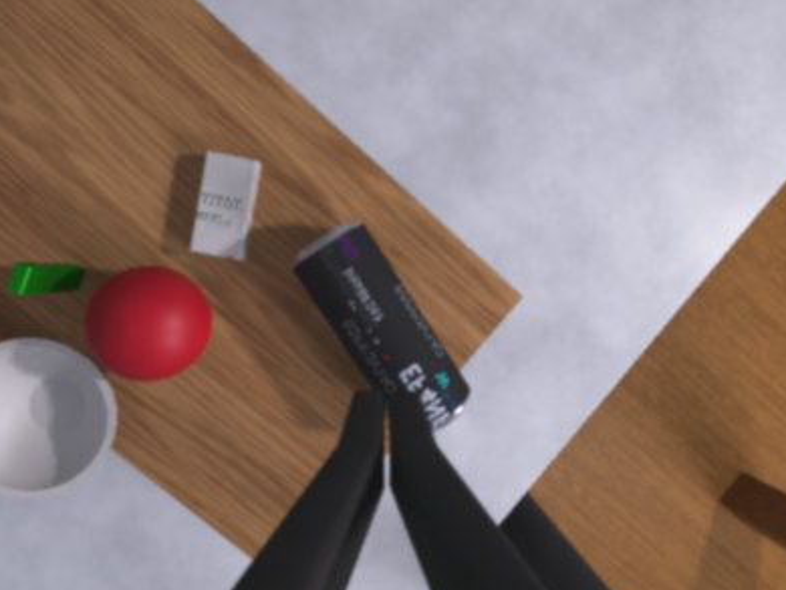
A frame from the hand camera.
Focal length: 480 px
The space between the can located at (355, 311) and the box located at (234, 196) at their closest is 1.4 inches.
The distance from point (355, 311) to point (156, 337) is 4.2 inches.
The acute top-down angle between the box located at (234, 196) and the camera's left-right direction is 79°.
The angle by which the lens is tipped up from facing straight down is 7°.
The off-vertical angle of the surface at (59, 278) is 0°.
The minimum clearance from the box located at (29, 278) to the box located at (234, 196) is 2.7 inches.
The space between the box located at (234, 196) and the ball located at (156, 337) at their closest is 0.7 inches.
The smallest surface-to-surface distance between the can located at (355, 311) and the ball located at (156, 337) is 2.1 inches.
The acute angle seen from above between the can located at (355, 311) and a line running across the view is 57°.
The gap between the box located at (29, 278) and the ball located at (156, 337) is 1.0 inches.
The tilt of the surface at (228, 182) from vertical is 90°.
